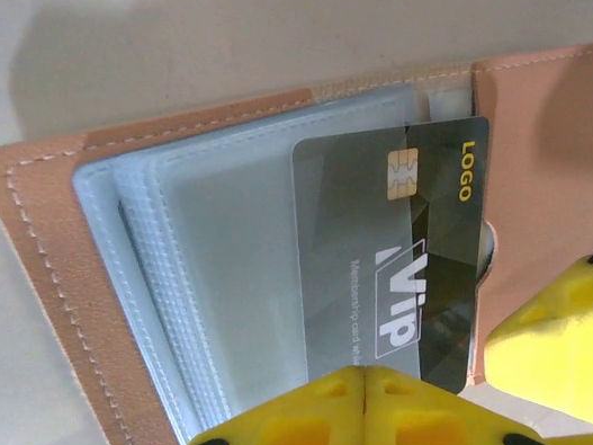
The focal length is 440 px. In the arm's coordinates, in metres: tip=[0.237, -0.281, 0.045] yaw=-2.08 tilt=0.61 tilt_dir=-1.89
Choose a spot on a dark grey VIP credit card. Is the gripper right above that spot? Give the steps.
Dark grey VIP credit card: at (388, 199)
Going straight down, the gripper lands at: (333, 358)
Offset right in the picture: about 0.015 m
Offset up in the picture: about 0.036 m
Picture right, in the arm's axes = (cos(yaw), sin(yaw)) = (cos(-2.08), sin(-2.08)) = (-0.487, -0.873)
Picture up, in the arm's axes = (-sin(yaw), cos(yaw)) = (0.873, -0.487)
Move = offset right * picture right + offset up * picture up = 0.015 * (-0.487, -0.873) + 0.036 * (0.873, -0.487) = (0.024, -0.031) m
New position = tip + move = (0.237, -0.281) + (0.024, -0.031) = (0.261, -0.312) m
Length of the move = sqrt(0.024^2 + (-0.031)^2) = 0.039 m
Lined up (within 0.02 m)? 0.039 >= 0.02, so no
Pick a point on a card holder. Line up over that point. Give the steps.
Card holder: at (556, 107)
Going straight down, the gripper lands at: (333, 358)
Offset right in the picture: about 0.078 m
Offset up in the picture: about 0.053 m
Picture right, in the arm's axes = (cos(yaw), sin(yaw)) = (cos(-2.08), sin(-2.08)) = (-0.487, -0.873)
Picture up, in the arm's axes = (-sin(yaw), cos(yaw)) = (0.873, -0.487)
Move = offset right * picture right + offset up * picture up = 0.078 * (-0.487, -0.873) + 0.053 * (0.873, -0.487) = (0.008, -0.094) m
New position = tip + move = (0.237, -0.281) + (0.008, -0.094) = (0.245, -0.375) m
Length of the move = sqrt(0.008^2 + (-0.094)^2) = 0.094 m
Already lined up (within 0.02 m)? 0.094 >= 0.02, so no
